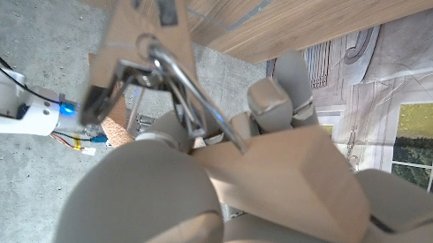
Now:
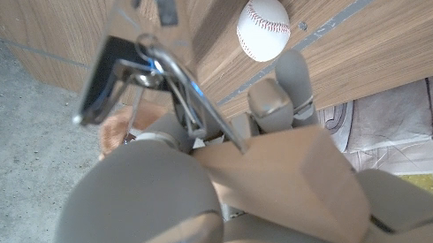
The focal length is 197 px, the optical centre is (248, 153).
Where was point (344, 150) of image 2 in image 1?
[360, 82]
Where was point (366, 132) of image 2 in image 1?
[386, 61]
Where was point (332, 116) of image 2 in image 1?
[355, 43]
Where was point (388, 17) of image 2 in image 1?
out of view
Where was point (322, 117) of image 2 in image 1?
[343, 45]
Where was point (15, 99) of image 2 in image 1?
[31, 9]
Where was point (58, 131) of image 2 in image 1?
[78, 47]
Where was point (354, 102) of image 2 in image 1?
[381, 26]
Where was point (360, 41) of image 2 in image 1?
out of view
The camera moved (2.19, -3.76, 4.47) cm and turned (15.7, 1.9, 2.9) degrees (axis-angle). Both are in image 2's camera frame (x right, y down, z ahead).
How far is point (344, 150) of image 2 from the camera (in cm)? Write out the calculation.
Same point in image 1: (360, 82)
Lens distortion: small, but non-square pixels can throw off triangulation
Estimated depth ≈ 55.7 cm
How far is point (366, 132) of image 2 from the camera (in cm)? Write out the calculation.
Same point in image 1: (386, 61)
Lens distortion: small, but non-square pixels can throw off triangulation
Estimated depth ≈ 50.9 cm
